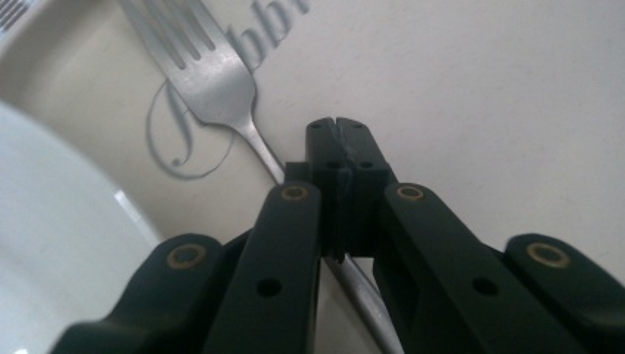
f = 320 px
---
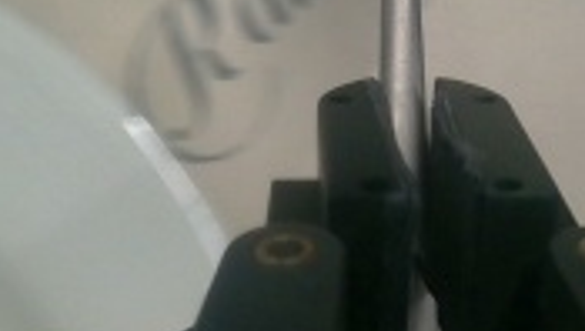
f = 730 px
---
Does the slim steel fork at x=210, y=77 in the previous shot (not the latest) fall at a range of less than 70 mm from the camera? no
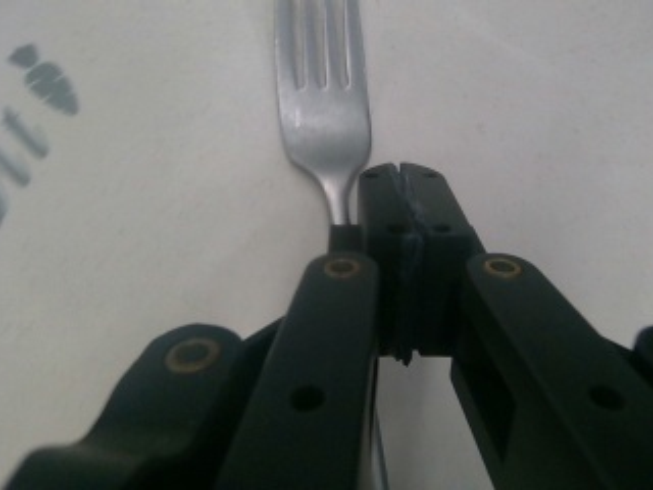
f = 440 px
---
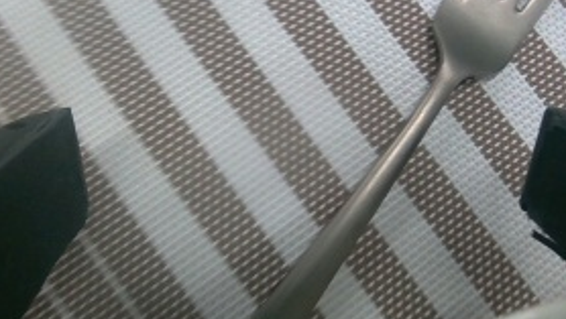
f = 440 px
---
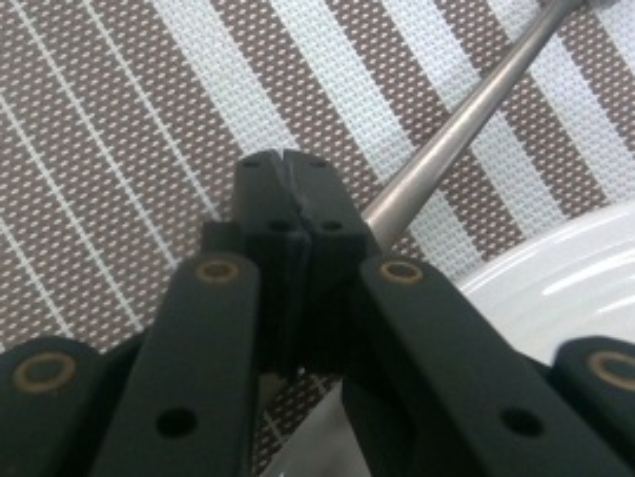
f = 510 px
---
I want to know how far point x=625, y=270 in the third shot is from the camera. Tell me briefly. Around 119 mm.
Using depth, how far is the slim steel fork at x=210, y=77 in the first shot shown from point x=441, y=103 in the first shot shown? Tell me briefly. roughly 81 mm
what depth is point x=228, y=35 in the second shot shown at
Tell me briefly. Close to 156 mm.
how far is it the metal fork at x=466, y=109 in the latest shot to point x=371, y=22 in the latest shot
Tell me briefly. Best guess: 29 mm.
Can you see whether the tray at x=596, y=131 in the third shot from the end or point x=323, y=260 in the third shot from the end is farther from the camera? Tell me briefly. The tray at x=596, y=131 in the third shot from the end lies farther out.
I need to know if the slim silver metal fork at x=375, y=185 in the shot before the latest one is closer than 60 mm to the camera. no
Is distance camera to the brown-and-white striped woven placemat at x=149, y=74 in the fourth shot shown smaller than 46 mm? no
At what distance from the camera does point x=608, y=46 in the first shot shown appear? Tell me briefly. Maybe 120 mm.
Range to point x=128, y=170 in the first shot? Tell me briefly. I'd say 105 mm.
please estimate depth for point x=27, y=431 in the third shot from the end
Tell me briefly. The camera is 105 mm from point x=27, y=431 in the third shot from the end.
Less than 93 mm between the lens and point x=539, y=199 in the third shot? no
